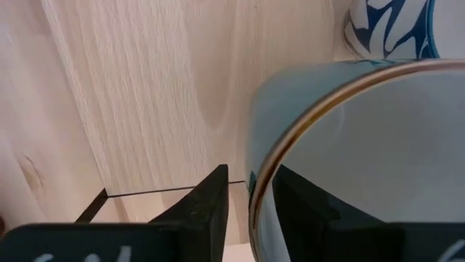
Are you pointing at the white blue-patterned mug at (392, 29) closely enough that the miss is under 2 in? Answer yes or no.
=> No.
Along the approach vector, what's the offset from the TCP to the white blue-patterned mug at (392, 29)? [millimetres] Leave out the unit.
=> 51
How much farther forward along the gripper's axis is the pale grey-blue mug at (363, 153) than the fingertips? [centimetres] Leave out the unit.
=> 2.1
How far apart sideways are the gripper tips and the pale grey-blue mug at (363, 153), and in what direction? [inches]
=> right by 2.5
